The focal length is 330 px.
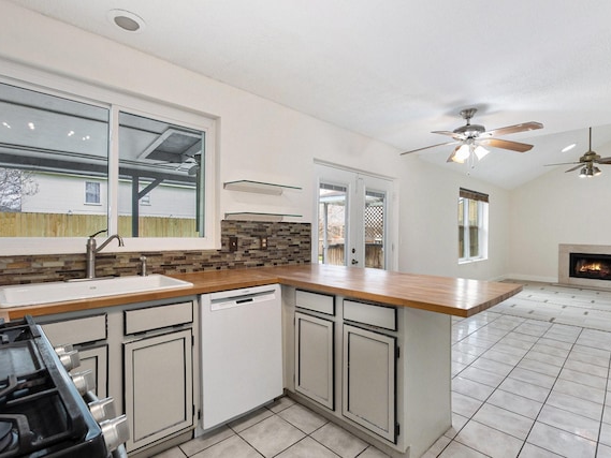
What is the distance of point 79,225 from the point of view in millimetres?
2081

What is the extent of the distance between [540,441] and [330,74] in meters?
2.83

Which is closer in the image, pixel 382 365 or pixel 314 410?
pixel 382 365

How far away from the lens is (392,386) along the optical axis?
1731 mm

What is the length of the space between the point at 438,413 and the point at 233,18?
8.65 ft

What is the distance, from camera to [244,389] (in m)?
2.08

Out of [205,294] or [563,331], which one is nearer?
[205,294]

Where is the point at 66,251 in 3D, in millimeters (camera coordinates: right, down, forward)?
(-1451, 136, 1956)

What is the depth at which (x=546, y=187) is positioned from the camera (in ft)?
26.8

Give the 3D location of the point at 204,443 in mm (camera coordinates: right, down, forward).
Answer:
(-590, 1252, 1902)

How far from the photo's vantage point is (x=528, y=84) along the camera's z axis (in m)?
2.77

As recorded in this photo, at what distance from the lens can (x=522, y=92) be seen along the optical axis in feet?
9.63

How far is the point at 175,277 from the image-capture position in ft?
7.43

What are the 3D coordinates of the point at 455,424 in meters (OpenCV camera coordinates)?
(0.97, 1.26, 2.14)

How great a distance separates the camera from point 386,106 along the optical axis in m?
3.23

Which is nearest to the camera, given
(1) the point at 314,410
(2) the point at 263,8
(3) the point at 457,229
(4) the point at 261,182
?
(2) the point at 263,8

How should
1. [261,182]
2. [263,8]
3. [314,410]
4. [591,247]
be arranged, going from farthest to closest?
1. [591,247]
2. [261,182]
3. [314,410]
4. [263,8]

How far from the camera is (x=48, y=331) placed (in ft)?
4.58

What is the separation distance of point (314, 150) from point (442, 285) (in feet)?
6.75

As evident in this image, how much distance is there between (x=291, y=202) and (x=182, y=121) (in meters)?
1.22

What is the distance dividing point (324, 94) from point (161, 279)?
206 cm

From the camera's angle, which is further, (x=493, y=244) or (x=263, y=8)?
(x=493, y=244)

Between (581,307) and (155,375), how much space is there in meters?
6.61
